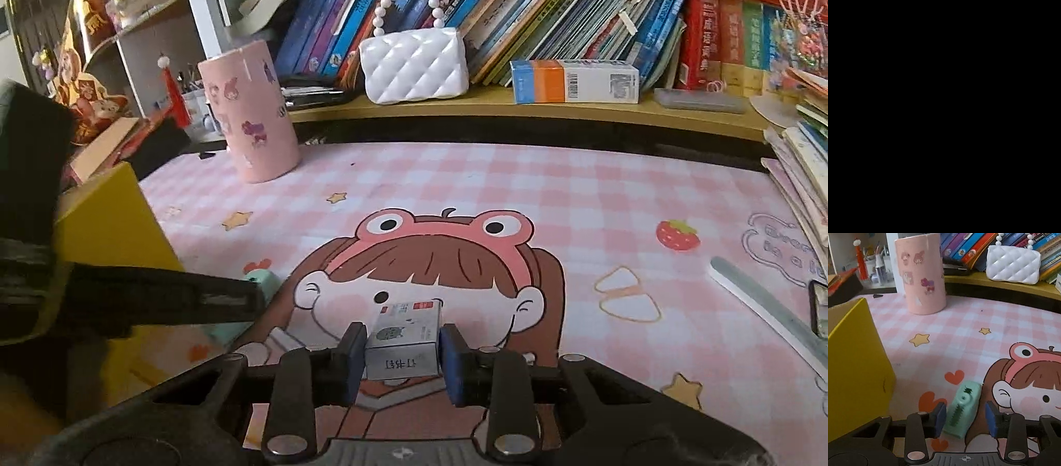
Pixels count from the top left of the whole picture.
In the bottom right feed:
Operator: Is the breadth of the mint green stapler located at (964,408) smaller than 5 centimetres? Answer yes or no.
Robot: yes
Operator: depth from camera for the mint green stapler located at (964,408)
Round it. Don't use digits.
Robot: seventeen centimetres
